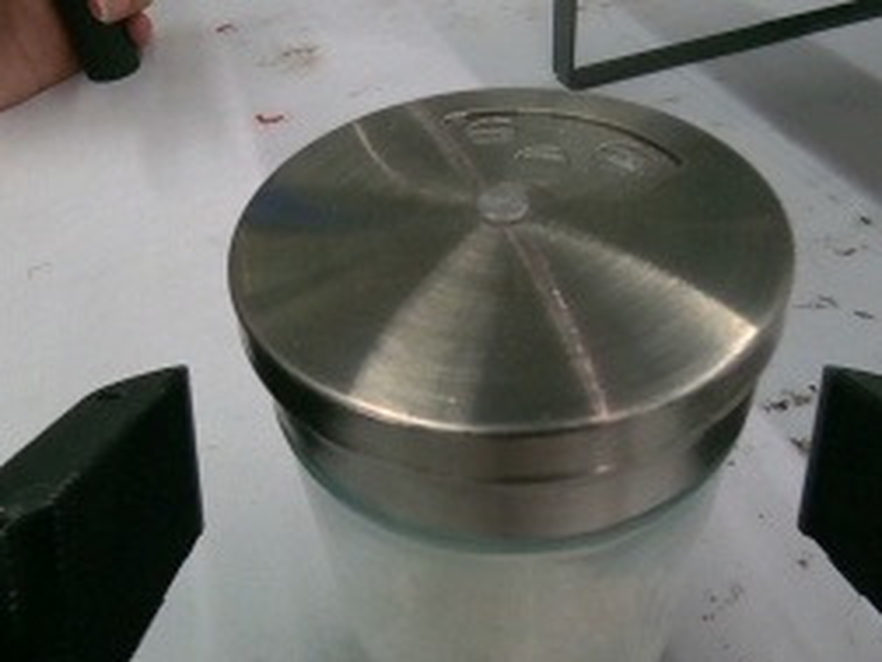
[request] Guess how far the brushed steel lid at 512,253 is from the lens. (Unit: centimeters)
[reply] 6.3 centimeters
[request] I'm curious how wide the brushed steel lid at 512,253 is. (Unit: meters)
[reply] 0.042 meters
